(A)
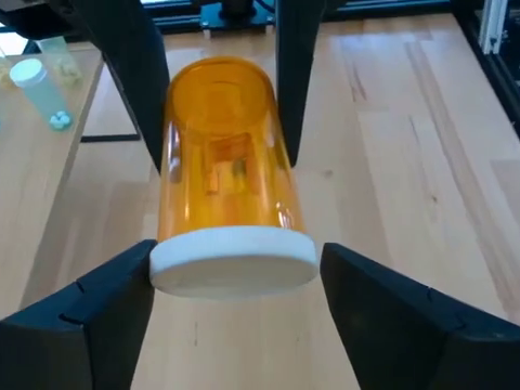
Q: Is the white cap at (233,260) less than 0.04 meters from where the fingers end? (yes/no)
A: Yes.
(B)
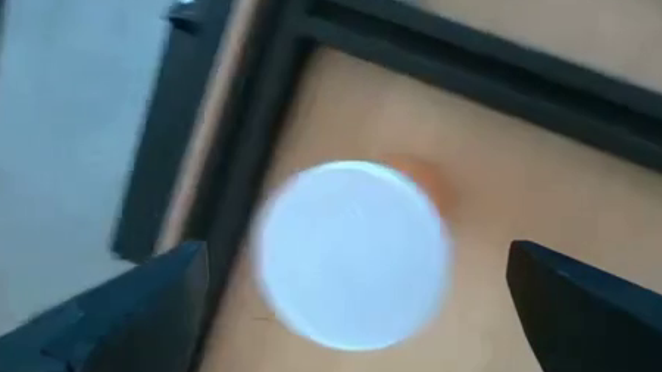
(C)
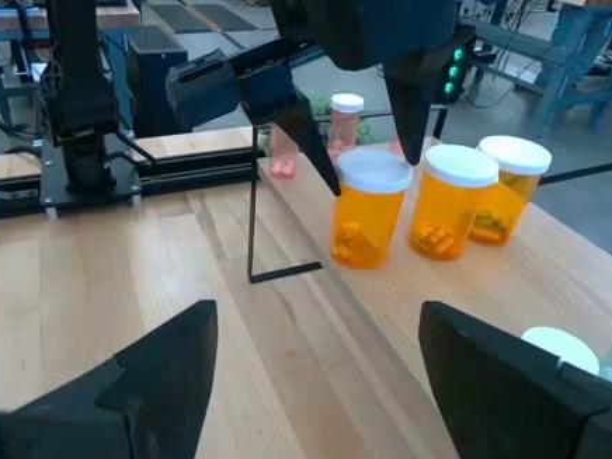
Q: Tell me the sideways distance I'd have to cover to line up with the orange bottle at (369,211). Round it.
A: Right 0.05 meters.
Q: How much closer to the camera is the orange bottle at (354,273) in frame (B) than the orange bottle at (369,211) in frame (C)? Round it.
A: 0.17 meters.
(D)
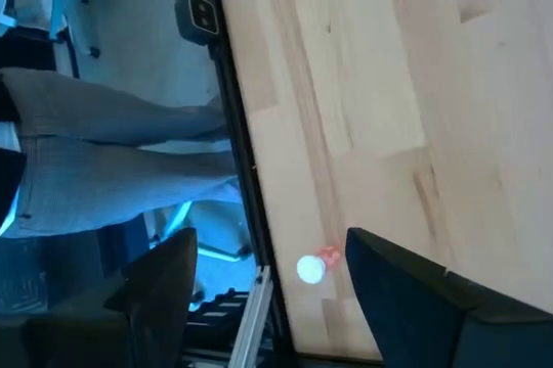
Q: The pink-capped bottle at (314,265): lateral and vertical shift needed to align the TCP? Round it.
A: Right 0.05 meters; down 0.12 meters.
